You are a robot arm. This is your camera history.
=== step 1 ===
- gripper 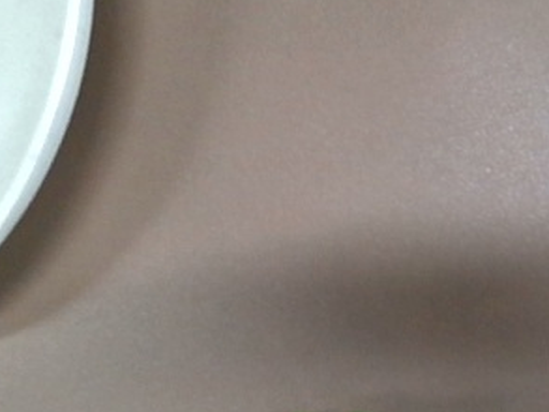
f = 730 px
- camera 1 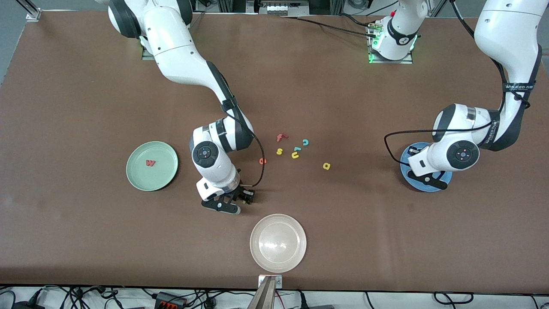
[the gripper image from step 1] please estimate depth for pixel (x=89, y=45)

0.208 m

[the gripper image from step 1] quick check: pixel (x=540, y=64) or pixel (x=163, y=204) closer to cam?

pixel (x=540, y=64)

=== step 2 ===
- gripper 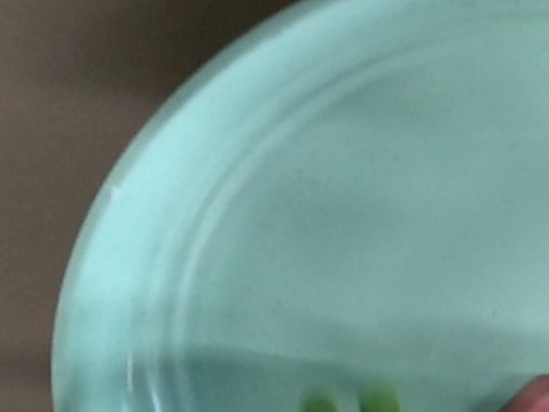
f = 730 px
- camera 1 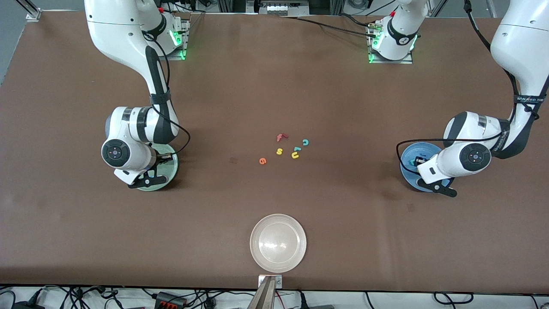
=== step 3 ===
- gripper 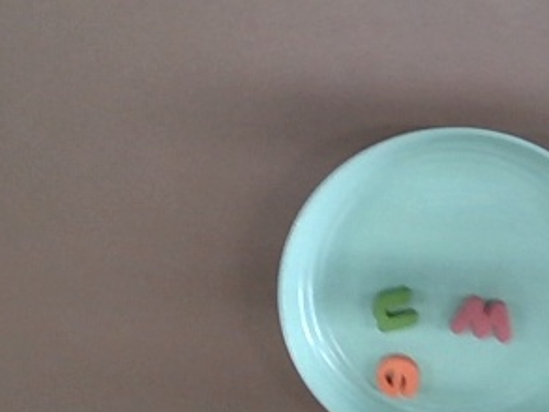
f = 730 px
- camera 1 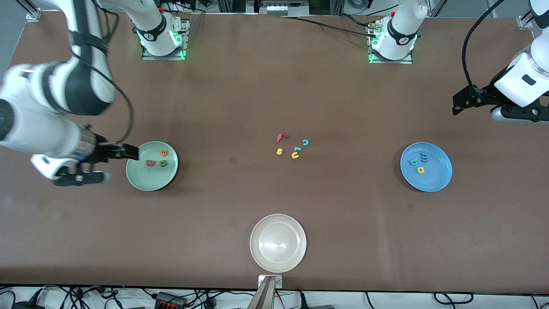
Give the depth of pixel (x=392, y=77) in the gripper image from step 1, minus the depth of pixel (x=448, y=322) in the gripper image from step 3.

-0.242 m

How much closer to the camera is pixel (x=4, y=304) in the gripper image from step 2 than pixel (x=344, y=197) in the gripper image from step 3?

0.225 m

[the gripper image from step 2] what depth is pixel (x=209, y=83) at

0.131 m

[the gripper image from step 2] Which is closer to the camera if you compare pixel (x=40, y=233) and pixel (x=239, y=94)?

pixel (x=239, y=94)

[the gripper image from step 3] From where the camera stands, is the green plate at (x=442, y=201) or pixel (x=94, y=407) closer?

the green plate at (x=442, y=201)

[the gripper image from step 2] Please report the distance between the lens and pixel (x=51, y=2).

0.159 m

